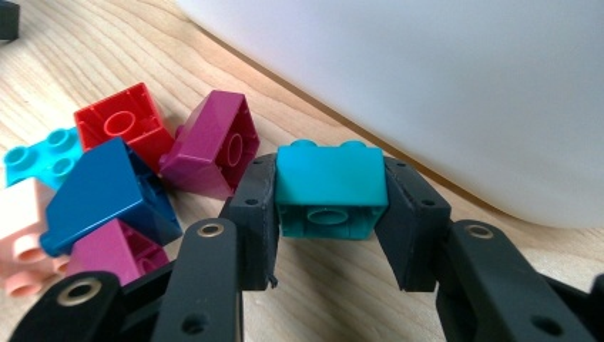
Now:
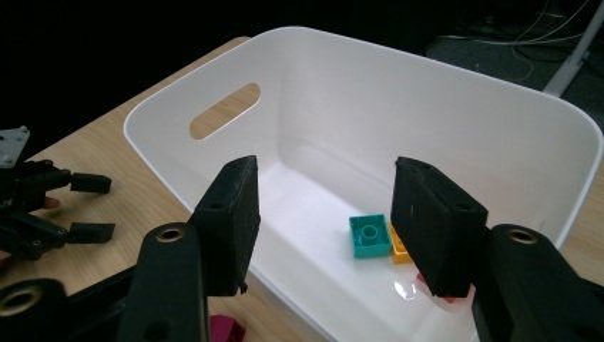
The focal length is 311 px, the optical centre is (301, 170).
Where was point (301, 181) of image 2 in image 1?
out of view
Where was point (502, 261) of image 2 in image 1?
on the gripper
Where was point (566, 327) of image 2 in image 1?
on the gripper
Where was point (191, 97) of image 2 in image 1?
out of view
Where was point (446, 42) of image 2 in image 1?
out of view
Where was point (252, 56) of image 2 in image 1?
out of view
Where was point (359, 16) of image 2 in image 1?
out of view
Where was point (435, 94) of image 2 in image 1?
out of view
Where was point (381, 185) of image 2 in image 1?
out of view
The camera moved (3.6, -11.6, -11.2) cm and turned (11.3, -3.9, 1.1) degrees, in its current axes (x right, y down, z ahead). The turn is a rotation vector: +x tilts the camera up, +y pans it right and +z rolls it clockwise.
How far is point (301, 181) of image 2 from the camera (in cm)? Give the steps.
Same point in image 1: out of view, so can't triangulate
Depth ~ 34.6 cm
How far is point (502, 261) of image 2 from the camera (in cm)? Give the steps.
Same point in image 1: it moves with the camera, so can't triangulate
Depth ~ 6.2 cm
